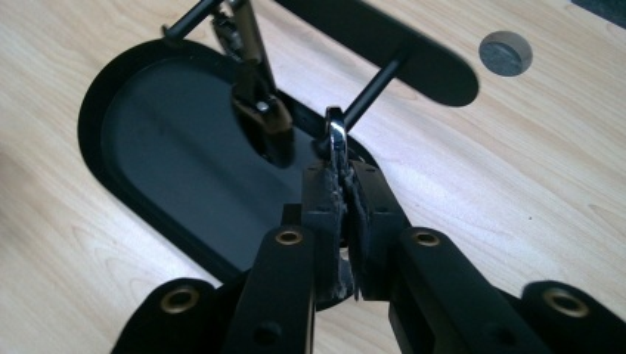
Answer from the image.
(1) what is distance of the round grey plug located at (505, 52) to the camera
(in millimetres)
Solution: About 313 mm from the camera.
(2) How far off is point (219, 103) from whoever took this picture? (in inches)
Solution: About 12.1 in from the camera.
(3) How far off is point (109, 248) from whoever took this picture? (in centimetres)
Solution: Approximately 28.5 cm.
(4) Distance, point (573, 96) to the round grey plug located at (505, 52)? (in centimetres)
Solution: Best guess: 7.3 cm.
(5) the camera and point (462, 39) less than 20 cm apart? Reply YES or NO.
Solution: NO.
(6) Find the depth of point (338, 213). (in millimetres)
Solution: Depth: 87 mm.
